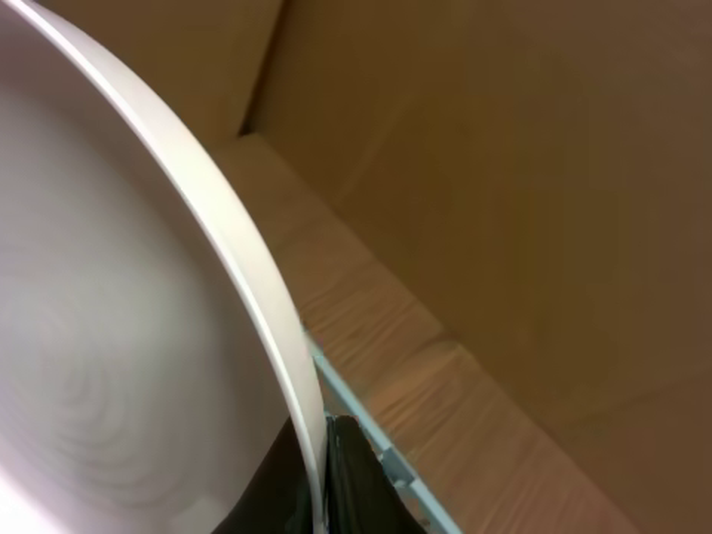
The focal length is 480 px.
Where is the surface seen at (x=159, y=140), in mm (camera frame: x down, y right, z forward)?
(-18, -27, 65)

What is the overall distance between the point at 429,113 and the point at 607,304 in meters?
0.256

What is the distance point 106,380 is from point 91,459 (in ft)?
0.108

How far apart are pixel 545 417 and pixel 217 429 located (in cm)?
52.6

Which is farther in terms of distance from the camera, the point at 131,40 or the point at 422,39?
the point at 422,39

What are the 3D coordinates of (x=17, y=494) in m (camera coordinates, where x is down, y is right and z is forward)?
(0.075, -0.111, 0.148)

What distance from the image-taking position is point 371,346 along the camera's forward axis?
1.755 ft

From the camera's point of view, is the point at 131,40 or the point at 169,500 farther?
the point at 131,40

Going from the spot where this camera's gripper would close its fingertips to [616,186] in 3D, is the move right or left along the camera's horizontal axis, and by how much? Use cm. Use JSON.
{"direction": "right", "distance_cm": 23.2}

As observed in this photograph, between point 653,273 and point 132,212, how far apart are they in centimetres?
46.1

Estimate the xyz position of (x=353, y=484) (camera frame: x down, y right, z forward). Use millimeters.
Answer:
(29, 0, 65)

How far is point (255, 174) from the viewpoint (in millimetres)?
619

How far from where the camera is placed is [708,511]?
49.6 cm

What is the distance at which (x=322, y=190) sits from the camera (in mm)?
635

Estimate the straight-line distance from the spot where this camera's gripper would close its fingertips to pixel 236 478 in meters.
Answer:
0.038

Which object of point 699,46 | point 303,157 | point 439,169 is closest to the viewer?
point 699,46

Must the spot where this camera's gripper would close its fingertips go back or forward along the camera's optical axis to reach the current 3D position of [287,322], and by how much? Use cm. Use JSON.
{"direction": "back", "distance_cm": 2.1}

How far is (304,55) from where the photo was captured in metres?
0.565

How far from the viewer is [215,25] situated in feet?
1.551

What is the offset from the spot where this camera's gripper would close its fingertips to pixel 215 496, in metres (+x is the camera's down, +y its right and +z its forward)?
(0.027, -0.030, 0.030)

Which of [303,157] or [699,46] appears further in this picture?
[303,157]

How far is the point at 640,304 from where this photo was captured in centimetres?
45.8

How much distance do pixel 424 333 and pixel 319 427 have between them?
0.515m

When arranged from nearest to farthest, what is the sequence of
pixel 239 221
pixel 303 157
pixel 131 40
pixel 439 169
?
pixel 239 221, pixel 131 40, pixel 439 169, pixel 303 157

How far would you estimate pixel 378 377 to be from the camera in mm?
515

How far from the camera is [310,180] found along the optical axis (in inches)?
25.23

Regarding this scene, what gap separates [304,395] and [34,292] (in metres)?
0.095
